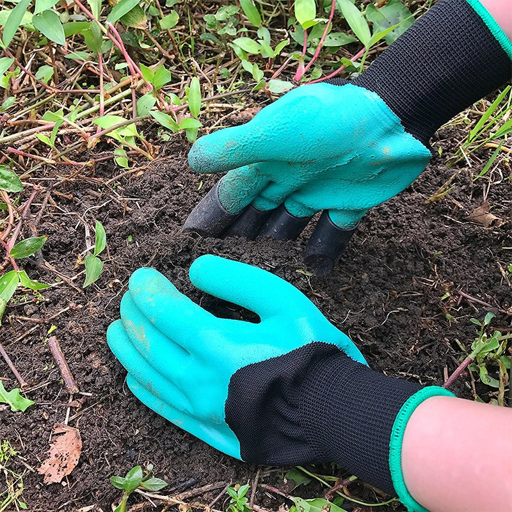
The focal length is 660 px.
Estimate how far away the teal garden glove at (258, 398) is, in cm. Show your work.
Edges: (112, 353), (425, 509)
Physical size: about 24.6 cm
Size in pixels = sqrt((425 - 112)^2 + (509 - 353)^2) = 350 px
Depth = focal length * physical size / size in pixels = 660 * 24.6 / 350 = 46.4 cm
